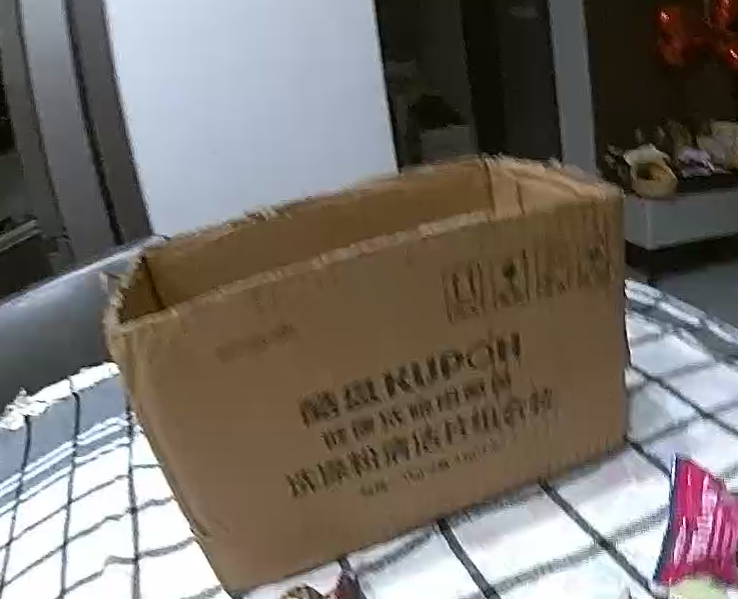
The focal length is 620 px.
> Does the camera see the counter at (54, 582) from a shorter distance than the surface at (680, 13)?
yes
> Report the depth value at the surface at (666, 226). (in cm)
218.7
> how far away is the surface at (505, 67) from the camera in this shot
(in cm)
309.2
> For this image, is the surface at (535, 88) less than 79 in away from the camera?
no
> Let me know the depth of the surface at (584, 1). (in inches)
88.6
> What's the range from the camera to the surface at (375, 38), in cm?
138.5
